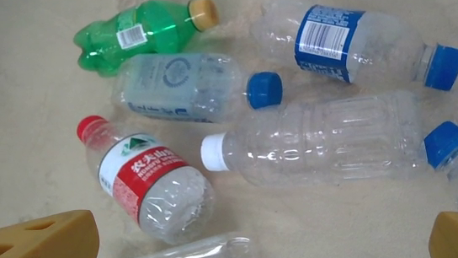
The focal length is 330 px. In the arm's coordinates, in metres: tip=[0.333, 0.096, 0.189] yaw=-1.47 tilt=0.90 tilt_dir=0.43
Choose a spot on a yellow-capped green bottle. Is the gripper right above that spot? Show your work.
Yellow-capped green bottle: pixel (160, 24)
Spot straight below the gripper: (352, 231)
Offset right in the picture ≈ -0.158 m
Offset up in the picture ≈ 0.188 m
Picture right, in the arm's axes = (cos(yaw), sin(yaw)) = (cos(-1.47), sin(-1.47)) = (0.101, -0.995)
Picture up, in the arm's axes = (-sin(yaw), cos(yaw)) = (0.995, 0.101)
Move = offset right × picture right + offset up × picture up = -0.158 × (0.101, -0.995) + 0.188 × (0.995, 0.101) = (0.171, 0.176) m
Target = tip + move = (0.333, 0.096) + (0.171, 0.176) = (0.504, 0.272) m
Length of the move = √(0.171² + 0.176²) = 0.245 m
Lined up (within 0.02 m)? 0.245 ≥ 0.02, so no
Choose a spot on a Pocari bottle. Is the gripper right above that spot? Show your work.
Pocari bottle: pixel (364, 49)
Spot straight below the gripper: (352, 231)
Offset right in the picture ≈ 0.027 m
Offset up in the picture ≈ 0.120 m
Picture right, in the arm's axes = (cos(yaw), sin(yaw)) = (cos(-1.47), sin(-1.47)) = (0.101, -0.995)
Picture up, in the arm's axes = (-sin(yaw), cos(yaw)) = (0.995, 0.101)
Move = offset right × picture right + offset up × picture up = 0.027 × (0.101, -0.995) + 0.120 × (0.995, 0.101) = (0.122, -0.015) m
Target = tip + move = (0.333, 0.096) + (0.122, -0.015) = (0.455, 0.081) m
Length of the move = √(0.122² + (-0.015)²) = 0.123 m
Lined up (within 0.02 m)? 0.123 ≥ 0.02, so no
